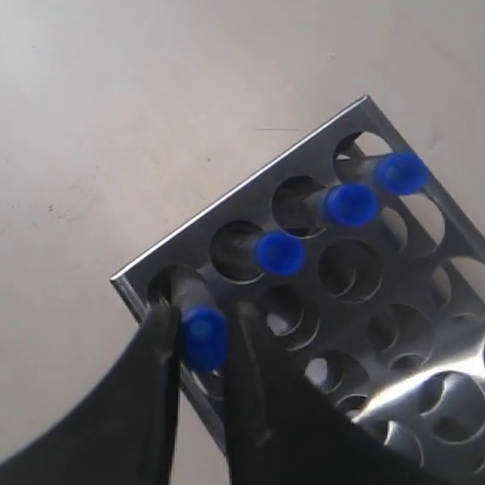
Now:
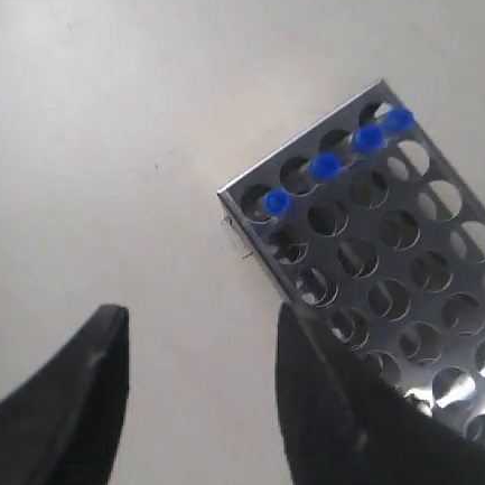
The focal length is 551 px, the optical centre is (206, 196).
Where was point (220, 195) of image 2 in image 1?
[114, 283]
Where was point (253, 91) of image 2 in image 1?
[186, 100]
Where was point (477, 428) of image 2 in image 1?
out of view
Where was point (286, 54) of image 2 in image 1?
[230, 48]
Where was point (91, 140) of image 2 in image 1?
out of view
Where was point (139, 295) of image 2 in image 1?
[26, 392]
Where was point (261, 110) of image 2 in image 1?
[197, 127]
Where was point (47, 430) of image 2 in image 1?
on the gripper
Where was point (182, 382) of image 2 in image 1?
out of view
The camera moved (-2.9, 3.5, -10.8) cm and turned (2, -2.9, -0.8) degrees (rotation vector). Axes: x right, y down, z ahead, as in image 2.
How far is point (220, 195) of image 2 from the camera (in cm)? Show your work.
In image 1: (114, 283)
Lens distortion: small
Without the rotation = (114, 283) rotated by (-2, 2.9, 0.8) degrees = (141, 301)
Disparity in y = 301 - 195 = 106 px
Pixels from centre = 301 - 196 = 105 px
Depth = (focal length * move down - pixels from centre * move ahead) / disparity = (551 * 3.5 - 105 * (-10.8)) / 106 = (1928.5 - (-1134)) / 106 = 3062.5 / 106 = 28.9 cm
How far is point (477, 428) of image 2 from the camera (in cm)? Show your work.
In image 1: out of view, so can't triangulate
Depth by eye ≈ 27.0 cm
